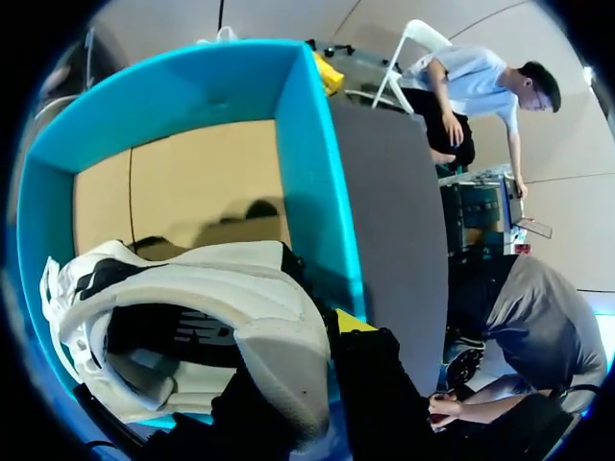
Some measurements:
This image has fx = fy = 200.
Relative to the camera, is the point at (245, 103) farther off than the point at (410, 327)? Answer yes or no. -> no
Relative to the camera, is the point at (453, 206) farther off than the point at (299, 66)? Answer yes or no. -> yes
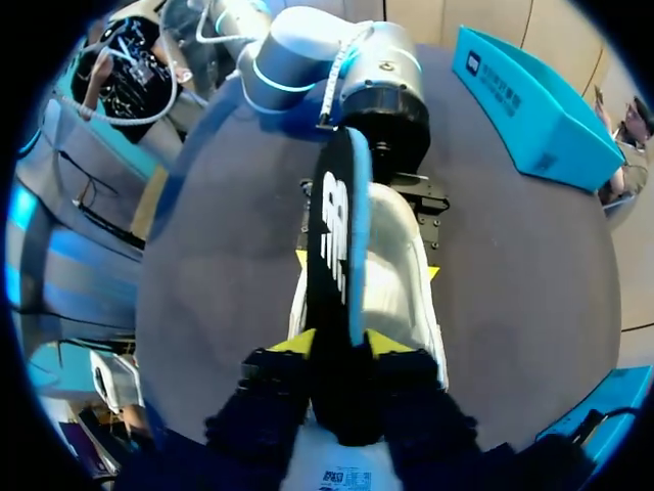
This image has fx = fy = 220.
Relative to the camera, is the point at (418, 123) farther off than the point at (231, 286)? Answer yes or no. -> no
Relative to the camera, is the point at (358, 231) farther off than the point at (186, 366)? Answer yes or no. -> no
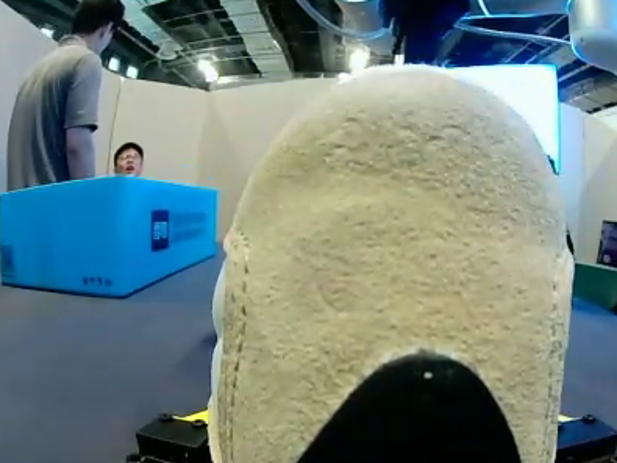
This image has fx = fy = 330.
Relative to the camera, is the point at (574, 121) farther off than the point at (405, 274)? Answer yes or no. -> yes
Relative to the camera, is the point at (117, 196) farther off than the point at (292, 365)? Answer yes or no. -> yes
